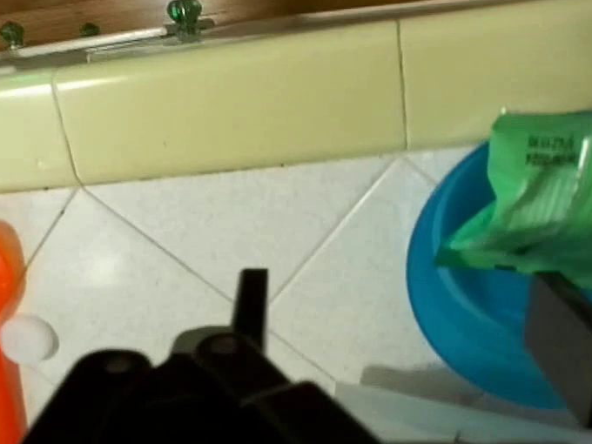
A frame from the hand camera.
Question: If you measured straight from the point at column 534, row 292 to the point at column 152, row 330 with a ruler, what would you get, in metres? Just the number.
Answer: 0.222

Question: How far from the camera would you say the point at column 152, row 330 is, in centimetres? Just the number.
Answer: 33.3

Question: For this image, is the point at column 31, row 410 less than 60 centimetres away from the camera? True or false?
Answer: true

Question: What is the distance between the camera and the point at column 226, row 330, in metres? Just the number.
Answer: 0.126

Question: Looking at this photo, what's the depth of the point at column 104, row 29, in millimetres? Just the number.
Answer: 1213

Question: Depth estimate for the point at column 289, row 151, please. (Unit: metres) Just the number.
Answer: 0.287

